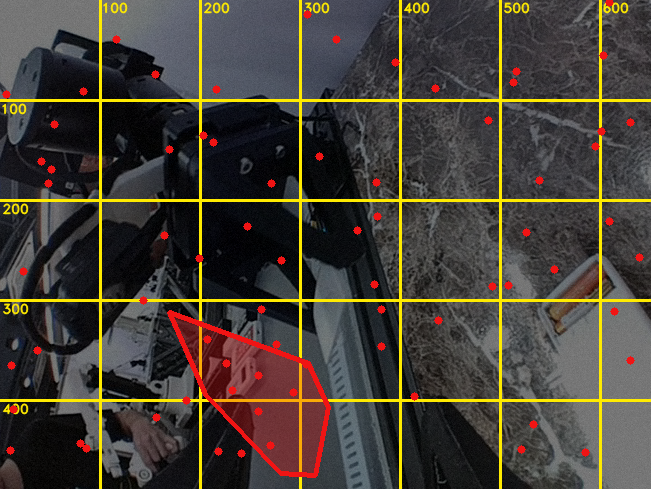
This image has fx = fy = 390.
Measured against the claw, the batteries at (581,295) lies right.
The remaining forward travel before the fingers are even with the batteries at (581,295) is 9 cm.
